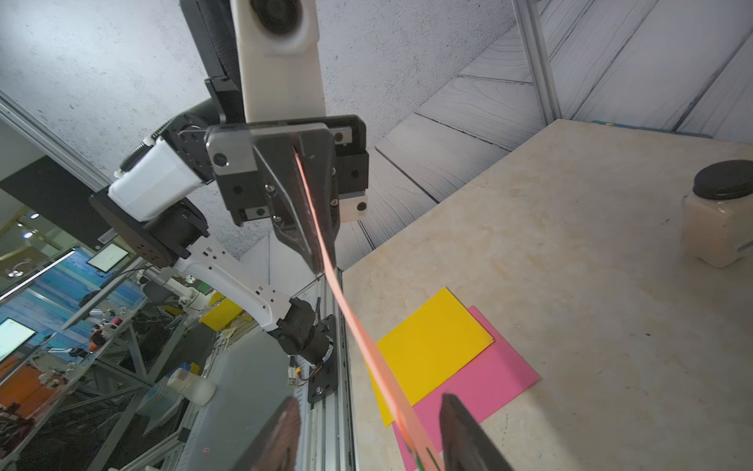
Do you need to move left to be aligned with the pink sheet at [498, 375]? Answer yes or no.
No.
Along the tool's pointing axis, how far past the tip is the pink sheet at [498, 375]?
Approximately 18.8 centimeters.
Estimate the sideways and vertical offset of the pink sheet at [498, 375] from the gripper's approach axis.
16.9 centimeters to the right, then 21.2 centimeters down.
